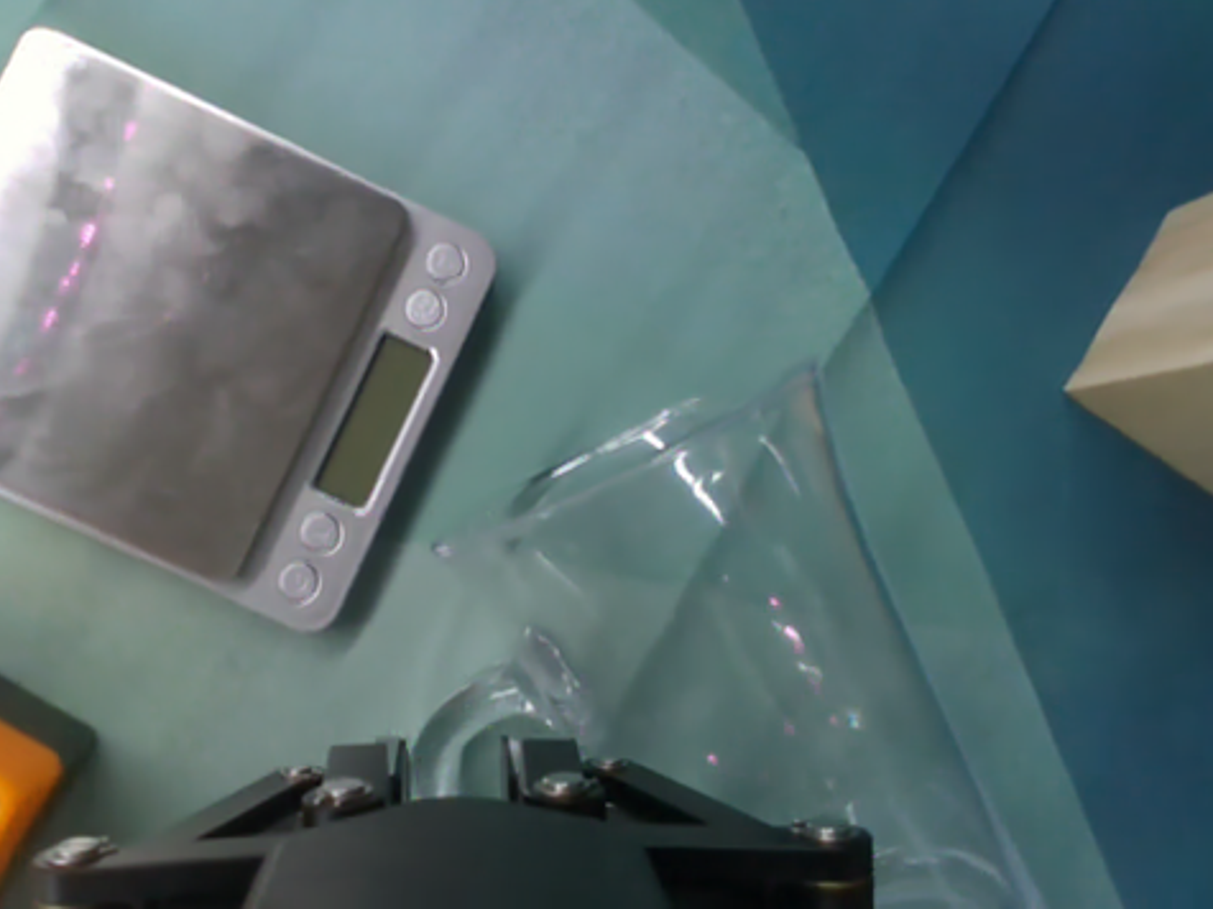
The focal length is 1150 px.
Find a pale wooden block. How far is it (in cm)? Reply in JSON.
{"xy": [1178, 376], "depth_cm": 26.2}
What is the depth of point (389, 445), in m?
0.277
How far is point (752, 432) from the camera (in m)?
0.294
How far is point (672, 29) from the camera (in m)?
0.303
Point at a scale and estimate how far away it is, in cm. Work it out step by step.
Position in the image: (174, 320)
Edge pixels: (77, 526), (261, 131)
Apparent size = √((261 − 77)² + (526 − 131)²) = 436 px
Actual size ≈ 10.3 cm
Distance = focal length × actual size / apparent size = 1150 × 10.3 / 436 = 27.2 cm
